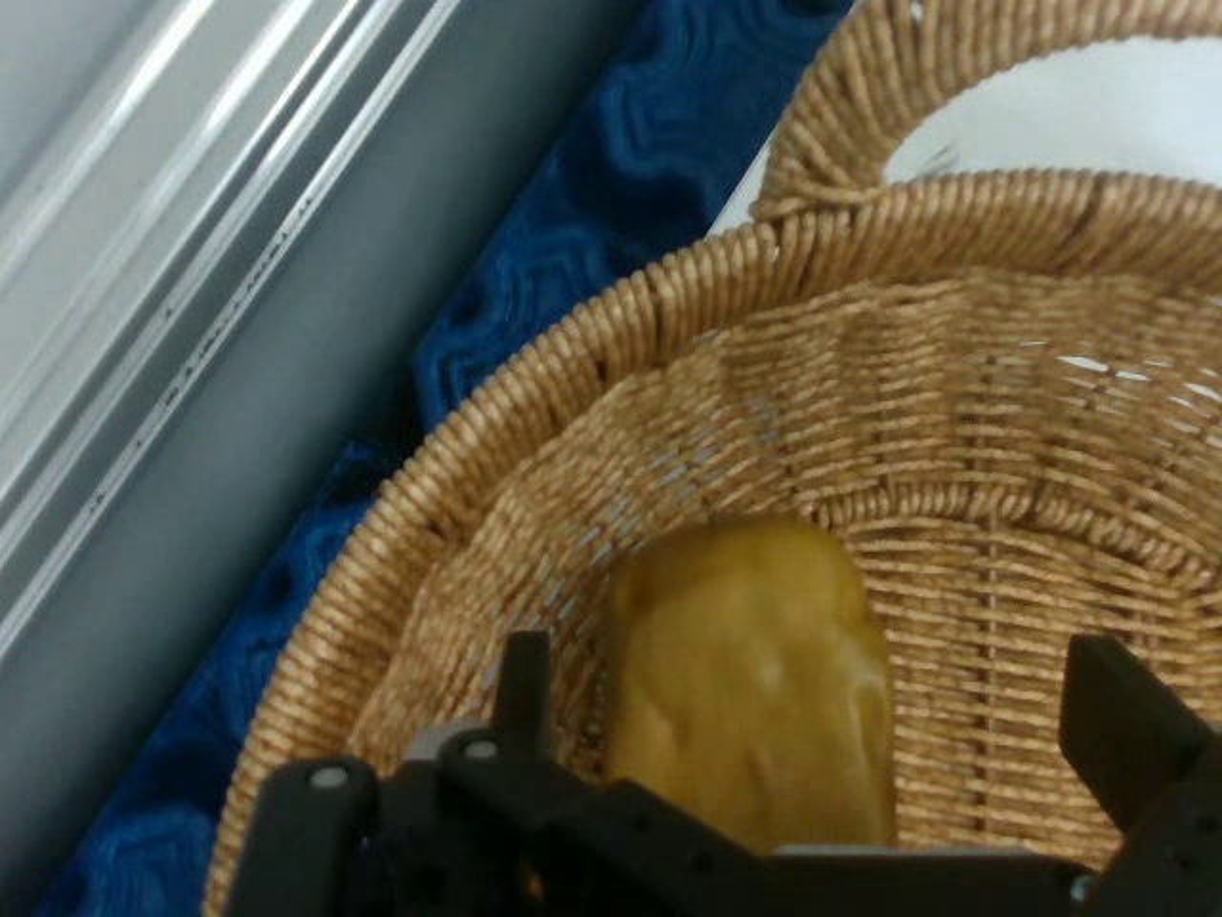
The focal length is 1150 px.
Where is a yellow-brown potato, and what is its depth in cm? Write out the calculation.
Position in the image: (755, 679)
Opposite edges: (610, 684), (892, 684)
Size in the image = 892 - 610 = 282 px
Physical size ≈ 5.0 cm
Depth = focal length · physical size / size in the image = 1150 · 5.0 / 282 = 20.4 cm
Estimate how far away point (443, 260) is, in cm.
55.7
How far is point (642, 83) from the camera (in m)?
0.553
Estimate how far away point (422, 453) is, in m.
0.196
